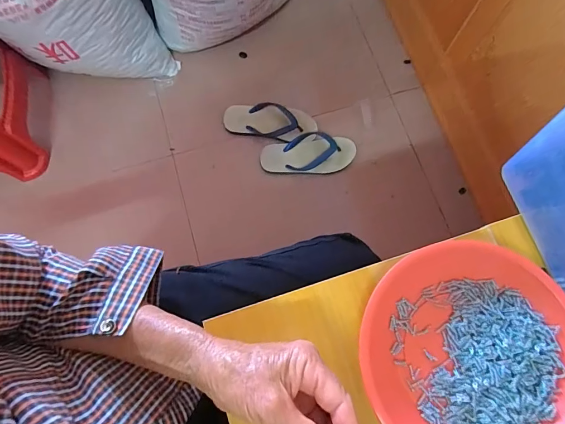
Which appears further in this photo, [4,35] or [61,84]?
[61,84]

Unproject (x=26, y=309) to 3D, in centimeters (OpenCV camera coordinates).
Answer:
(-22.1, 8.4, 30.9)

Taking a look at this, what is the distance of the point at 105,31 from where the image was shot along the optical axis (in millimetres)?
779

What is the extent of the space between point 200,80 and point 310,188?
16.61 inches

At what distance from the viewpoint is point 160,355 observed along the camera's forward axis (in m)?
0.30

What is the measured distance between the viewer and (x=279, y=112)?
886 mm

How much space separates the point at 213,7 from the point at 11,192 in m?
0.63

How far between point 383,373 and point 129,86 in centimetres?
89.6

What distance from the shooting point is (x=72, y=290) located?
31.6 centimetres

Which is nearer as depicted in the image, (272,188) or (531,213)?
(531,213)

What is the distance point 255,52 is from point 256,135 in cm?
25.2

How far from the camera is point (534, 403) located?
0.31 m

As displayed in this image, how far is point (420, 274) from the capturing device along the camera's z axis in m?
0.34

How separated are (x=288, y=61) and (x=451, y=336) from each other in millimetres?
858

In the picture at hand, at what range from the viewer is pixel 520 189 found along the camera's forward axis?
0.36m

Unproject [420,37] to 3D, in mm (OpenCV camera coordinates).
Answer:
(353, -449, 919)

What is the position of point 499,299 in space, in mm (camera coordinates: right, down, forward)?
(203, 82, 335)

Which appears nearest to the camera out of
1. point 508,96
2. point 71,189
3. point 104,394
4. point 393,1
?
point 104,394

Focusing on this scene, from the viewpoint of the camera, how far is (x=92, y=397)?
0.30m

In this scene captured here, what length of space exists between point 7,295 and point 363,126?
825 mm

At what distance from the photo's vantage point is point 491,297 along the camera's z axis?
336 mm

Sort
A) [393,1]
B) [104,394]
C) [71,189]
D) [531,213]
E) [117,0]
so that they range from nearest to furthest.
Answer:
[104,394]
[531,213]
[117,0]
[71,189]
[393,1]

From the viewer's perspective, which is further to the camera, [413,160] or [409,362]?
[413,160]
